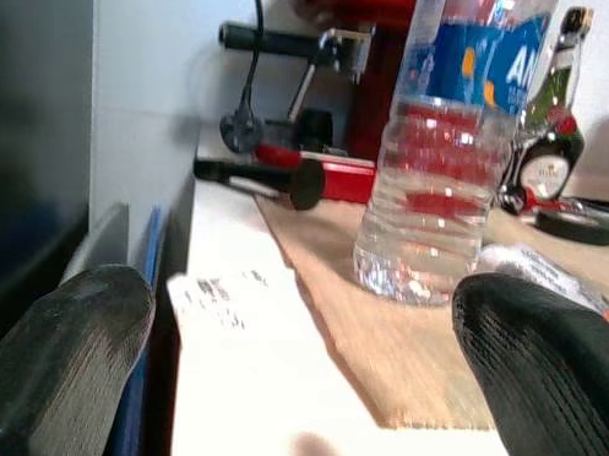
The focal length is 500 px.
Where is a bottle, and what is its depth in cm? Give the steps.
Location: (457, 130)
Opposite edges: (392, 101), (516, 133)
Apparent span = √((516 - 392)² + (133 - 101)²) = 128 px
Actual span ≈ 5.9 cm
Depth = focal length × actual span / apparent span = 500 × 5.9 / 128 = 23.0 cm
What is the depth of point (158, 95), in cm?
66.2
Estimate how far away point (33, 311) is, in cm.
7.5
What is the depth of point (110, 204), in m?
0.703
